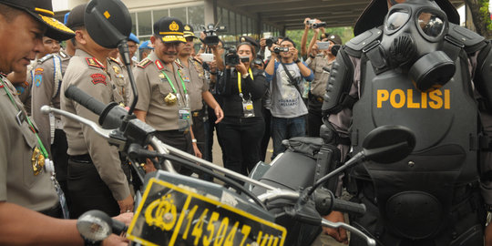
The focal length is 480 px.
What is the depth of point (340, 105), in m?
1.720
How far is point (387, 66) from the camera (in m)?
1.562
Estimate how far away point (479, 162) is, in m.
1.585
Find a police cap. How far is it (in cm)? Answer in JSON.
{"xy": [169, 30], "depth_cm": 276.3}
